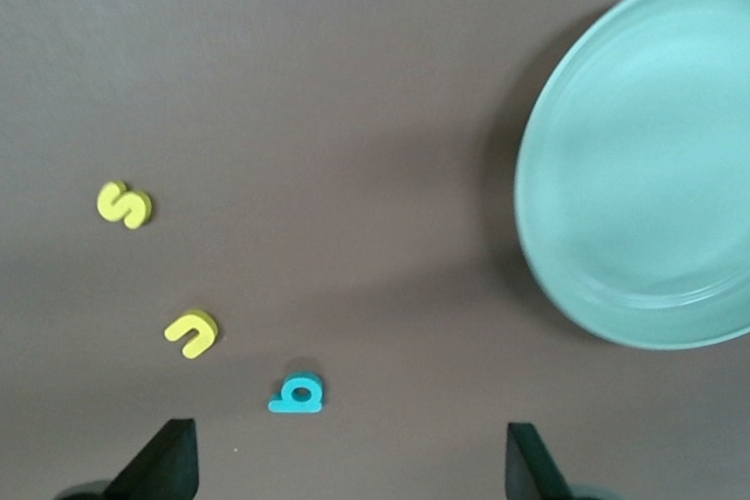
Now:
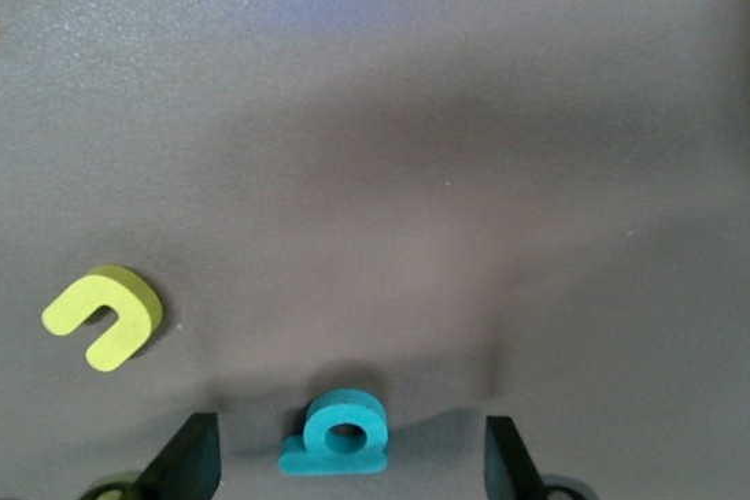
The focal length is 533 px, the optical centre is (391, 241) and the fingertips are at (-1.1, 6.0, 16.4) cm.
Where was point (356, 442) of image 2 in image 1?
[306, 396]
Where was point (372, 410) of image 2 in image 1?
[315, 381]
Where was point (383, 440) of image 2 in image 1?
[319, 396]
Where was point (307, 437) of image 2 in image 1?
[283, 393]
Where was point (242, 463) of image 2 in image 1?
[250, 405]
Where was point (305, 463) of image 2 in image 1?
[281, 406]
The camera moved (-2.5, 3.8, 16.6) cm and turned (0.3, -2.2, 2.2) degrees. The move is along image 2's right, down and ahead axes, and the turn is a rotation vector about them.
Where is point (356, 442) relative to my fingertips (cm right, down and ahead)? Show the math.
Same point in image 1: (306, 396)
Lens distortion: small
Without the rotation = (306, 396) rotated by (-0.3, 2.2, -2.2) degrees = (333, 401)
Shift in y = 401 - 442 = -41 px
Pixels from centre = 401 - 241 = 160 px
Depth = (focal length · move down - pixels from centre · move ahead) / shift = (533 · 3.8 - 160 · 16.6) / (-41) = (2025.4 - 2656) / (-41) = -630.6 / (-41) = 15.4 cm
Right of the camera = (x - centre x) · depth / focal length = (356 - 391) · 15.4 / 533 = -1.0 cm
Down from the camera = (y - centre y) · depth / focal length = (442 - 241) · 15.4 / 533 = 5.8 cm
Offset = (right, down, depth) - fingertips = (-1.0, 5.8, 15.4) - (-1.1, 6.0, 16.4) = (0.1, -0.2, -1.0) cm
Would the fingertips close on that exact spot? yes
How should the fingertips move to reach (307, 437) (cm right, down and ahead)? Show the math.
Same point in image 1: (283, 393)
Lens distortion: small
Without the rotation = (283, 393) rotated by (-0.3, 2.2, -2.2) degrees = (310, 399)
Shift in y = 399 - 437 = -38 px
Pixels from centre = 399 - 241 = 158 px
Depth = (focal length · move down - pixels from centre · move ahead) / shift = (533 · 3.8 - 158 · 16.6) / (-38) = (2025.4 - 2622.8) / (-38) = -597.4 / (-38) = 15.7 cm
Right of the camera = (x - centre x) · depth / focal length = (307 - 391) · 15.7 / 533 = -2.5 cm
Down from the camera = (y - centre y) · depth / focal length = (437 - 241) · 15.7 / 533 = 5.8 cm
Offset = (right, down, depth) - fingertips = (-2.5, 5.8, 15.7) - (-1.1, 6.0, 16.4) = (-1.4, -0.2, -0.7) cm
Would the fingertips close on that exact spot? yes
